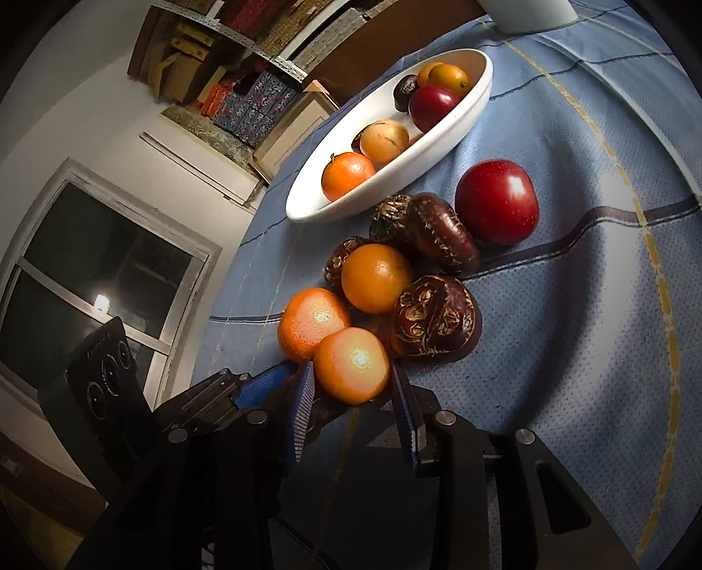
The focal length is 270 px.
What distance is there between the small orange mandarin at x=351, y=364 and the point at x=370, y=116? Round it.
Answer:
33 cm.
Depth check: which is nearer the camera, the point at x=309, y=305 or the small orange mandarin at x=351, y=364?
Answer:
The small orange mandarin at x=351, y=364.
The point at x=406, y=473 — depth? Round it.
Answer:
10 cm.
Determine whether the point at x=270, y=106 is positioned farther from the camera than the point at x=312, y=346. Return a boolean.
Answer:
True
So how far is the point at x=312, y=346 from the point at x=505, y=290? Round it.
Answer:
10 cm.
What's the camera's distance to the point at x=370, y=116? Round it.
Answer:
30 cm.
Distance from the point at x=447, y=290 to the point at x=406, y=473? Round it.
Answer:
8 cm.
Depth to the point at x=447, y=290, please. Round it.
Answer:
10 cm.
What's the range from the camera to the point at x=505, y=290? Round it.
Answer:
10 cm.
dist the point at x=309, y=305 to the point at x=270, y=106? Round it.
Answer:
151 cm.
